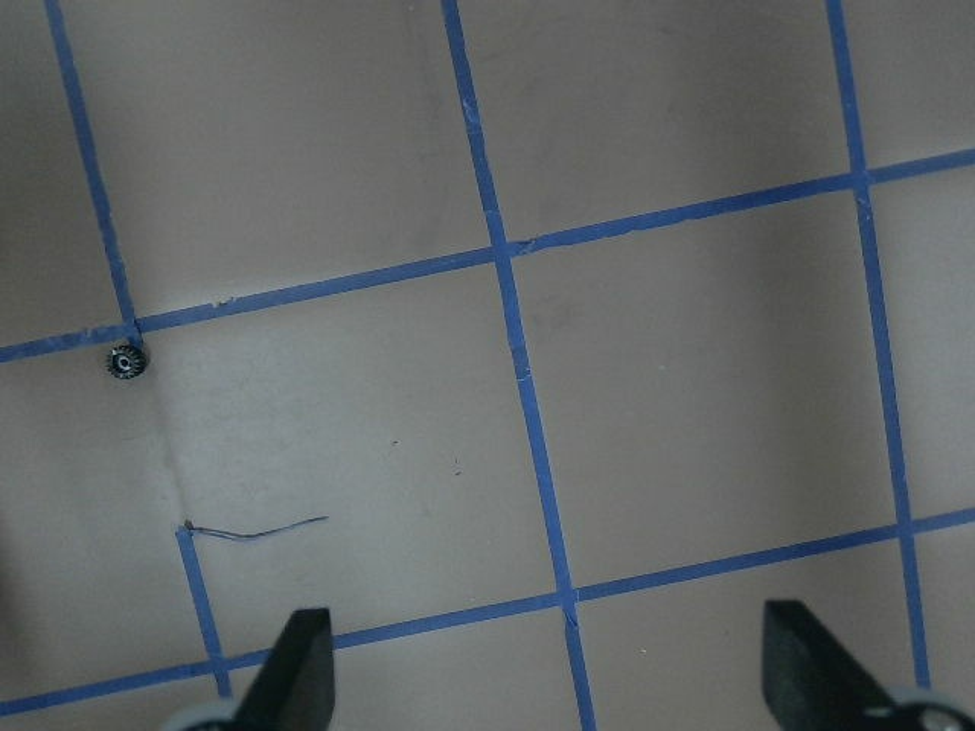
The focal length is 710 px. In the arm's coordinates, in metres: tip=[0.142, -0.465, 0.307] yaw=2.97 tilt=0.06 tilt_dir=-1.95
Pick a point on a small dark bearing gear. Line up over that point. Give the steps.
Small dark bearing gear: at (127, 361)
Spot straight below the gripper: (504, 428)
Offset right in the image: about -0.244 m
Offset up in the image: about 0.051 m
Image right, in the arm's axes = (cos(yaw), sin(yaw)) = (cos(2.97), sin(2.97)) = (-0.985, 0.171)
Image up, in the arm's axes = (-sin(yaw), cos(yaw)) = (-0.171, -0.985)
Move = offset right * image right + offset up * image up = -0.244 * (-0.985, 0.171) + 0.051 * (-0.171, -0.985) = (0.232, -0.092) m
New position = tip + move = (0.142, -0.465) + (0.232, -0.092) = (0.374, -0.557) m
Distance to move = sqrt(0.232^2 + (-0.092)^2) = 0.250 m
Lined up before the move (within 0.02 m)? 0.250 >= 0.02, so no
